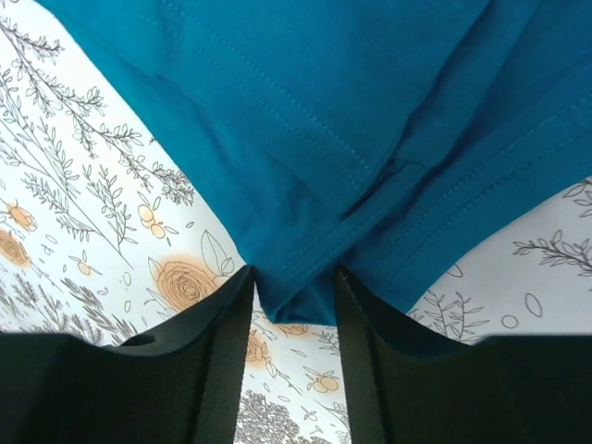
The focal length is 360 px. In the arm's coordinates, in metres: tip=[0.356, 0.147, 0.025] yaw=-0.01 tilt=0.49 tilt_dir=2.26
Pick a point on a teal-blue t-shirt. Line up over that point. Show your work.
Teal-blue t-shirt: at (368, 136)
Spot straight below the gripper: (292, 272)
Gap right in the picture: about 0.026 m
Gap up in the picture: about 0.059 m
Picture right, in the arm's axes = (cos(yaw), sin(yaw)) = (cos(-0.01), sin(-0.01)) = (1.000, -0.010)
Picture up, in the arm's axes = (-sin(yaw), cos(yaw)) = (0.010, 1.000)
Move = gap right * picture right + gap up * picture up = 0.026 * (1.000, -0.010) + 0.059 * (0.010, 1.000) = (0.027, 0.059) m
Goal = tip + move = (0.356, 0.147) + (0.027, 0.059) = (0.383, 0.206) m
Length of the move = sqrt(0.027^2 + 0.059^2) = 0.065 m
Lined up before moving (within 0.02 m)? 0.065 >= 0.02, so no
